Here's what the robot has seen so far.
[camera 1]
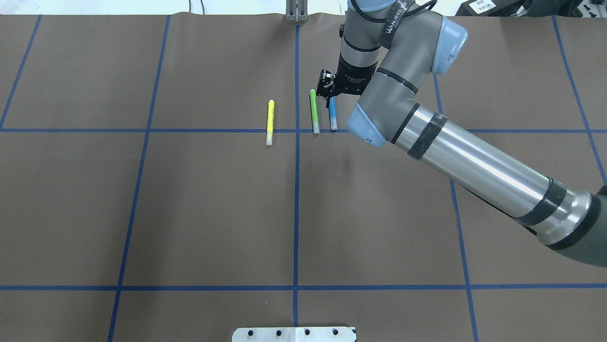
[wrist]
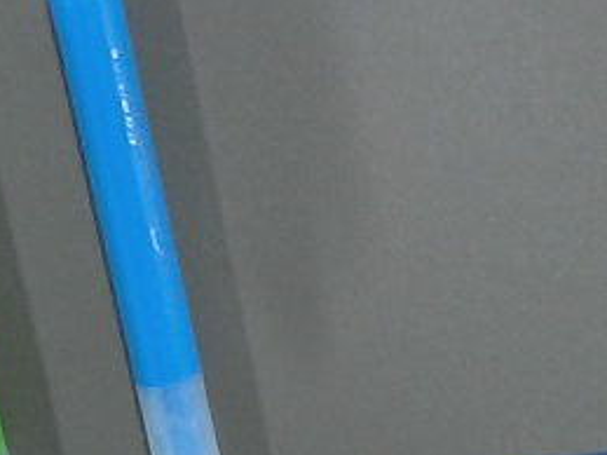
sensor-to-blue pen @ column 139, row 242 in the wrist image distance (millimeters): 238
